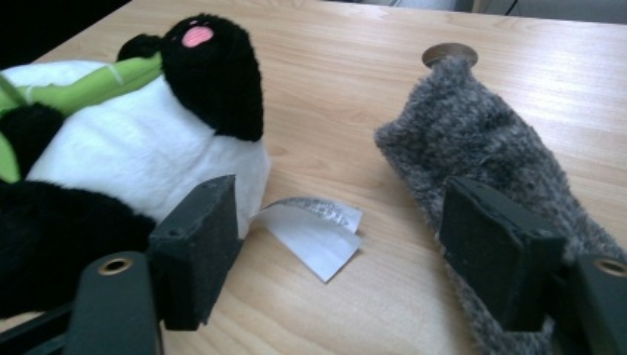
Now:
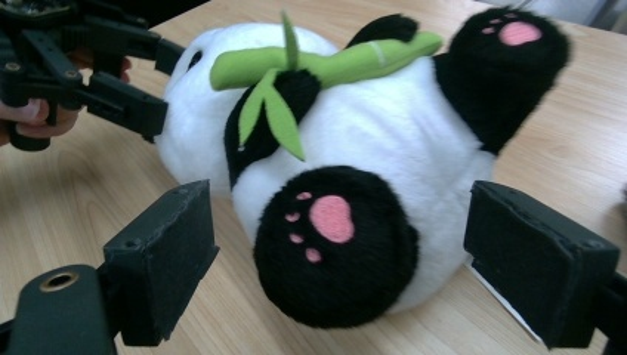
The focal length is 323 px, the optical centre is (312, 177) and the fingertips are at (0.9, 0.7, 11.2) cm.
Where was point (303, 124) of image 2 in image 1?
[46, 150]
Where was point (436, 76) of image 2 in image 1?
[169, 82]
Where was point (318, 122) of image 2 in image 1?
[54, 145]
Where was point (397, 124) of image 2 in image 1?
[117, 133]
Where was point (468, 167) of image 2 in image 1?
[205, 153]
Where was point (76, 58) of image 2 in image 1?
out of view
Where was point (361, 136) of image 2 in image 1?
[83, 150]
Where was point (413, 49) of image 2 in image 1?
[155, 62]
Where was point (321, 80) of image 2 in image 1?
[60, 108]
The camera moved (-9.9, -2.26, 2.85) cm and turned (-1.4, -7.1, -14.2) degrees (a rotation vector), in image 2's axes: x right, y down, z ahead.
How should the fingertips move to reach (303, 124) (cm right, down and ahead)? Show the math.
Match in image 1: (46, 150)
Lens distortion: small
Without the rotation = (46, 150) rotated by (1.4, 7.1, 14.2) degrees = (120, 90)
Disparity in x = 120 - 303 = -183 px
Pixels from centre = 120 - 312 = -192 px
Depth = (focal length * move right - pixels from centre * move ahead) / disparity = (323 * (-9.9) - (-192) * 2.85) / (-183) = (-3197.7 - (-547.2)) / (-183) = -2650.5 / (-183) = 14.5 cm
Right of the camera = (x - centre x) * depth / focal length = (303 - 312) * 14.5 / 323 = -0.4 cm
Down from the camera = (y - centre y) * depth / focal length = (124 - 177) * 14.5 / 323 = -2.4 cm
From the fingertips = (right, down, depth) - fingertips = (-0.4, -2.4, 14.5) - (0.9, 0.7, 11.2) = (-1.3, -3.1, 3.3) cm
Between the fingers? no
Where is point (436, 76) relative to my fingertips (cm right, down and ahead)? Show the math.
Match in image 1: (169, 82)
Lens distortion: small
Without the rotation = (169, 82) rotated by (1.4, 7.1, 14.2) degrees = (240, 51)
Disparity in x = 240 - 436 = -196 px
Pixels from centre = 240 - 312 = -72 px
Depth = (focal length * move right - pixels from centre * move ahead) / disparity = (323 * (-9.9) - (-72) * 2.85) / (-196) = (-3197.7 - (-205.2)) / (-196) = -2992.5 / (-196) = 15.3 cm
Right of the camera = (x - centre x) * depth / focal length = (436 - 312) * 15.3 / 323 = 5.9 cm
Down from the camera = (y - centre y) * depth / focal length = (76 - 177) * 15.3 / 323 = -4.8 cm
From the fingertips = (right, down, depth) - fingertips = (5.9, -4.8, 15.3) - (0.9, 0.7, 11.2) = (5.0, -5.5, 4.1) cm
Between the fingers? no
